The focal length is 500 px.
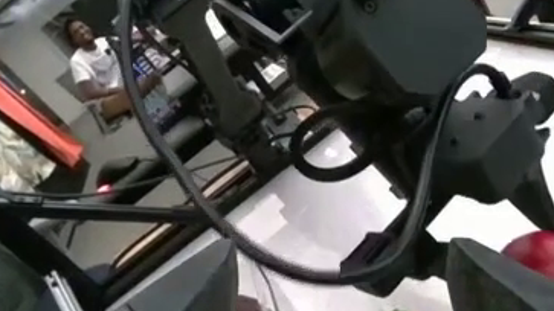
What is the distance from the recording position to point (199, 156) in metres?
1.15

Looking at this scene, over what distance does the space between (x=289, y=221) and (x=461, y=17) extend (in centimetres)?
47.7

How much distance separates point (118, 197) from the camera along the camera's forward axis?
3.641 feet

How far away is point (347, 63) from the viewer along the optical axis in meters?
0.24

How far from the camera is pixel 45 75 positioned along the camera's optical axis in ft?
16.39

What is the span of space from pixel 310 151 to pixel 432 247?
1.717 ft

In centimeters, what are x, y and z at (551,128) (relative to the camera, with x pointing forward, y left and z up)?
(50.1, -28.4, 2.7)

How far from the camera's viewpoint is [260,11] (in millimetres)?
265

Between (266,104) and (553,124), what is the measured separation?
41.0 centimetres

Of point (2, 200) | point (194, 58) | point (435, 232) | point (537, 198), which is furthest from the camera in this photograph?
point (2, 200)

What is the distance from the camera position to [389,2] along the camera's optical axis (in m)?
0.23

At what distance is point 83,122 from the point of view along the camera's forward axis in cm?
513.3

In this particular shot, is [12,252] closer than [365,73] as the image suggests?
No

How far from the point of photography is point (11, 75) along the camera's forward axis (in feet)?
16.13

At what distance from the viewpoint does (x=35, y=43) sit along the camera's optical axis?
494.7cm

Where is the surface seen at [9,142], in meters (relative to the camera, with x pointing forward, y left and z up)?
(4.218, 2.213, 0.101)

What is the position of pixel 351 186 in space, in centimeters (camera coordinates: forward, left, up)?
(65.2, -10.0, -4.2)

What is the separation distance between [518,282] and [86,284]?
0.83 m

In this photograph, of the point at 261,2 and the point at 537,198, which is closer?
the point at 261,2

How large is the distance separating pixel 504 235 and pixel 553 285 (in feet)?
1.28

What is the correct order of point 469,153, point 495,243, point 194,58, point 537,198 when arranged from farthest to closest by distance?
point 194,58 → point 495,243 → point 537,198 → point 469,153

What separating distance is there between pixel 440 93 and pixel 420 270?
0.12 meters

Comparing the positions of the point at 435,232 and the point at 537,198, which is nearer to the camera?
the point at 537,198
